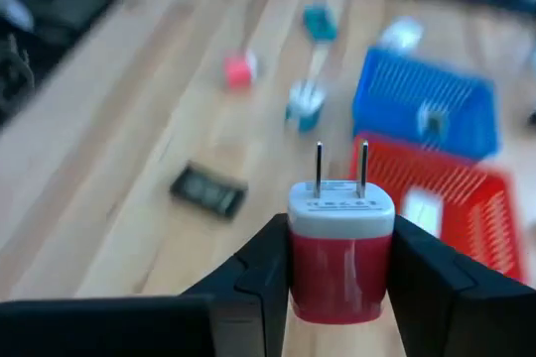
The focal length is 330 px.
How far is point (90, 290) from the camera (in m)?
0.25
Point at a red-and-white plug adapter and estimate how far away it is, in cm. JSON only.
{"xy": [339, 209], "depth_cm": 9.0}
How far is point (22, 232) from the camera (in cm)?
26.7
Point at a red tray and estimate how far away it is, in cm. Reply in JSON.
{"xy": [478, 231], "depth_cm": 31.6}
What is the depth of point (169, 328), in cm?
3.5
